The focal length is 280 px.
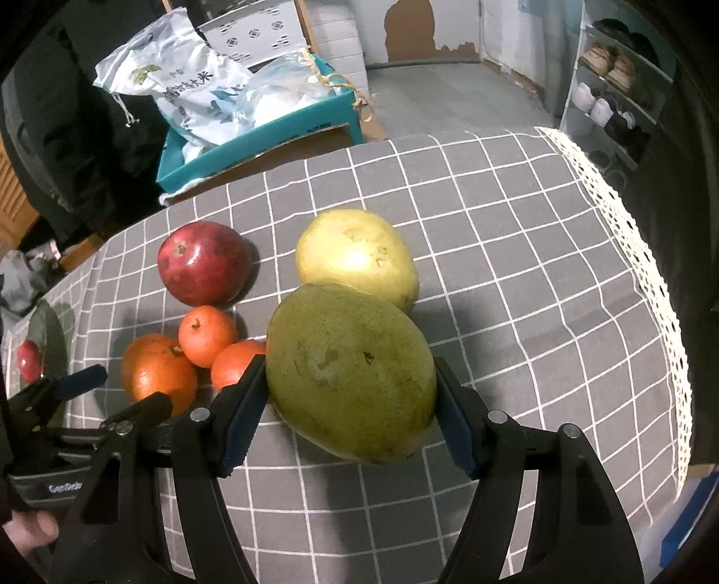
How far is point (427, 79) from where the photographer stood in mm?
1027

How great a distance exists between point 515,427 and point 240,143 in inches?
17.65

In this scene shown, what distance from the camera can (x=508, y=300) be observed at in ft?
0.570

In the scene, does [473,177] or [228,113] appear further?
[228,113]

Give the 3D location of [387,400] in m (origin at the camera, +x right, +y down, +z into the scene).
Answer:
(0.012, 0.033, 0.079)

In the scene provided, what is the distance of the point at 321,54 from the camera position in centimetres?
70.9

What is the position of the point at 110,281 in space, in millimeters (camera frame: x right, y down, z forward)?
(-283, -11, 241)

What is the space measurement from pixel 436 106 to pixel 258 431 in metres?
1.184

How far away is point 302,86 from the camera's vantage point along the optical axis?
36.3 cm

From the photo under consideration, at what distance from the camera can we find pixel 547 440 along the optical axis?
0.061 metres

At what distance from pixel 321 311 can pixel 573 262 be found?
19.9 cm

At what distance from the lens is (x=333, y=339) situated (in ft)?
0.278

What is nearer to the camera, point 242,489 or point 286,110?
point 242,489

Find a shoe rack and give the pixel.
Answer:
[620,90]

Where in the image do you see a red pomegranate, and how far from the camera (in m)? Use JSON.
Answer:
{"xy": [204, 263], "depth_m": 0.173}

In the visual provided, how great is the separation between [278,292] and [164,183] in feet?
1.112

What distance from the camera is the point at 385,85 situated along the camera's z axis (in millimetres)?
1040

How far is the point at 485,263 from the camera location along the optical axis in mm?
189

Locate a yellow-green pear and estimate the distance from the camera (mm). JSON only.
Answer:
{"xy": [360, 255], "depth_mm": 143}

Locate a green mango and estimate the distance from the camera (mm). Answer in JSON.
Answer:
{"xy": [350, 373], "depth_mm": 80}
